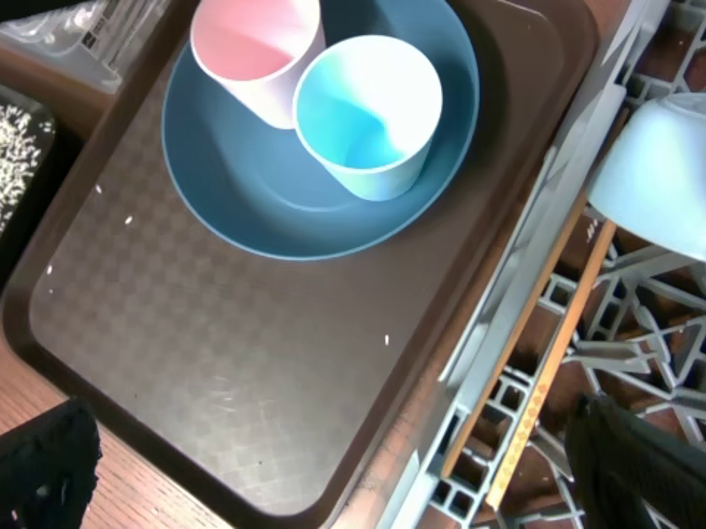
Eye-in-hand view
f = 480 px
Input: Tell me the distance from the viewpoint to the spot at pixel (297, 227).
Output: Its depth is about 32.2 centimeters.
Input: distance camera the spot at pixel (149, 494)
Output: I'd estimate 32.0 centimeters.
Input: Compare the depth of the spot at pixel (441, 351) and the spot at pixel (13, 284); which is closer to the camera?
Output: The nearer one is the spot at pixel (441, 351).
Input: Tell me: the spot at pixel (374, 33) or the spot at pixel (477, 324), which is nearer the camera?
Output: The spot at pixel (477, 324).
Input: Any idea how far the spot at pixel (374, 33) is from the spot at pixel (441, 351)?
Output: Best guess: 22.4 centimeters.
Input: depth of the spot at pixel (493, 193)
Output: 31.3 centimeters from the camera.
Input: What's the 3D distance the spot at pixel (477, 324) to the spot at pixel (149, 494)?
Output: My estimate is 25.1 centimeters.
